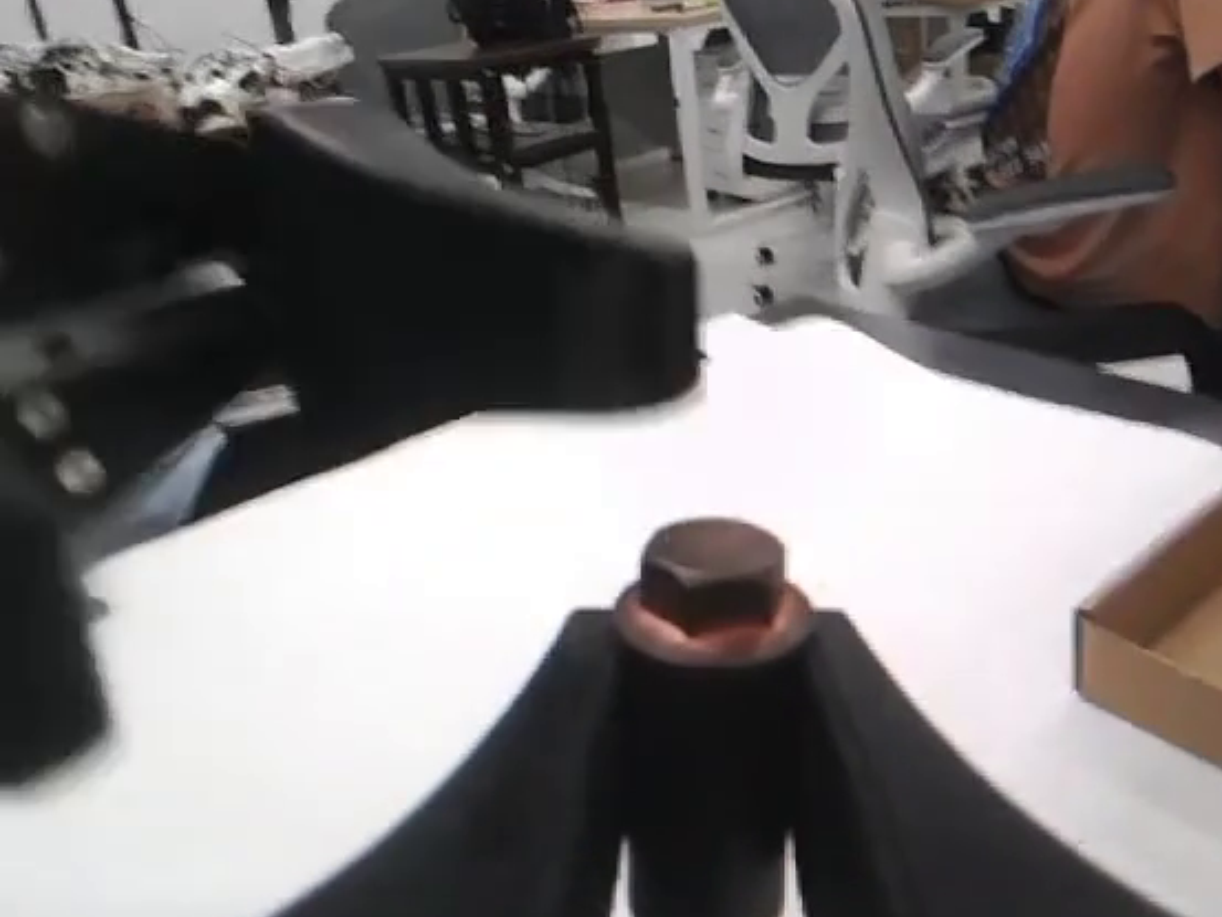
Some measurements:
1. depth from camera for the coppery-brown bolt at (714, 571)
Estimated at 0.11 m.
